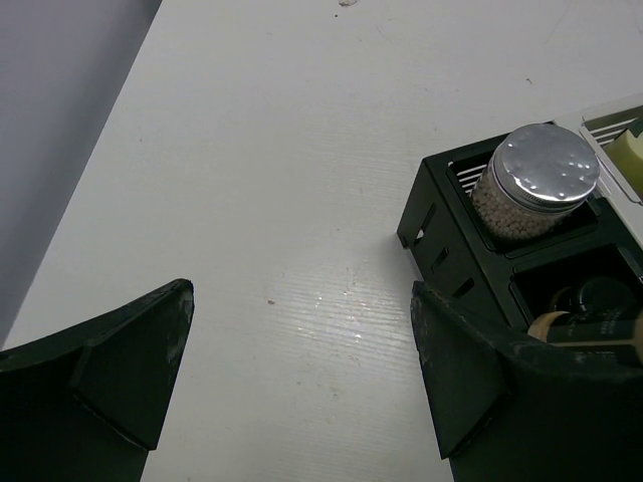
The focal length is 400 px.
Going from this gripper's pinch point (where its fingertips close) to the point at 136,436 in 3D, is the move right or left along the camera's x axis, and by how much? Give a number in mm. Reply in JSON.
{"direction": "left", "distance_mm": 42}

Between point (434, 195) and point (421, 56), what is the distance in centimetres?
30.1

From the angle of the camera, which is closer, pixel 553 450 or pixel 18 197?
pixel 553 450

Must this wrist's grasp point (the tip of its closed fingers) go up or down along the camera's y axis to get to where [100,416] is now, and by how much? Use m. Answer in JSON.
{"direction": "down", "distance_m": 0.022}

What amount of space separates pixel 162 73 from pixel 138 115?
0.235ft

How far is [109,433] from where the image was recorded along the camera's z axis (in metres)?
0.091

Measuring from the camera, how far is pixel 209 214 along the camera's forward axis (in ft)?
1.395

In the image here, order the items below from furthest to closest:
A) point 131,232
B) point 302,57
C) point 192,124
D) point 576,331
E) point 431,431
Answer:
point 302,57, point 192,124, point 131,232, point 431,431, point 576,331

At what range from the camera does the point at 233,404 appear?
1.147ft

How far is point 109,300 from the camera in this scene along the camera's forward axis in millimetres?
392

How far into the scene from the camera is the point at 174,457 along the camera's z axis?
0.335 m

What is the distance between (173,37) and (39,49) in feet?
0.560

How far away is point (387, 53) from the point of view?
1.661 ft

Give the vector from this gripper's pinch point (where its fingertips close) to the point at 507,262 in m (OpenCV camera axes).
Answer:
(0.131, -0.005, 0.104)

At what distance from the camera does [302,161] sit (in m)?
0.447

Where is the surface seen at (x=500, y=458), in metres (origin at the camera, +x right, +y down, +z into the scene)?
(0.037, 0.043, 0.078)

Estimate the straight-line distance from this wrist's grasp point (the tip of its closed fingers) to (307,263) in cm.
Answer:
24.9

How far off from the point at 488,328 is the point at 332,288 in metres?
0.294

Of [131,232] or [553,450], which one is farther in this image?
[131,232]

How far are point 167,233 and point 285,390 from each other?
0.204 meters

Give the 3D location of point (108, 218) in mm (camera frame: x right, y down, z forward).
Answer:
(-226, -29, 429)

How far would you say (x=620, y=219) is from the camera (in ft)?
0.871

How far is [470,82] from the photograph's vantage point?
48.1 cm

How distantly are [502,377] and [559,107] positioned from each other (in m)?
0.498

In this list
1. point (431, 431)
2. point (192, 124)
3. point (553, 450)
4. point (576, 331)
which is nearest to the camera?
point (553, 450)

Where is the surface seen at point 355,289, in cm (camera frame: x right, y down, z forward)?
(4.0, 4.4, 38.6)

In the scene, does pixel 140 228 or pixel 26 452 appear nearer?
pixel 26 452
